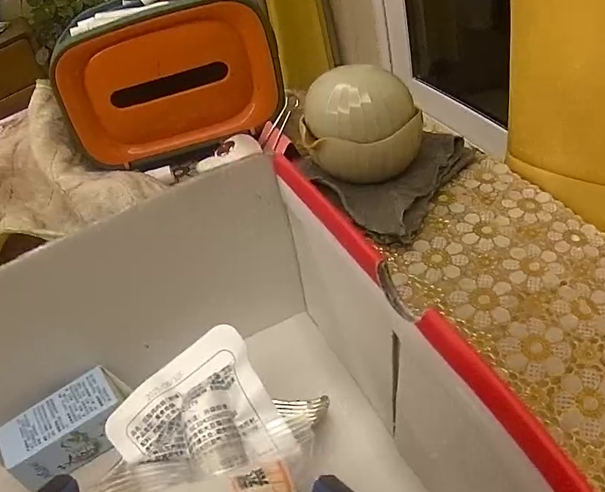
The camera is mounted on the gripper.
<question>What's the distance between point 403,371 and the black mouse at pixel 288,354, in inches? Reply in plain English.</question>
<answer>I can't answer that: there isn't a black mouse in the photo.</answer>
<question>How far is point 496,236 to point 46,376, in inches? Reply in plain English.</question>
<answer>I'd say 11.8 in.</answer>
<question>Depth reading at point 208,92, in inches? Reply in plain English.</question>
<answer>Close to 17.9 in.</answer>
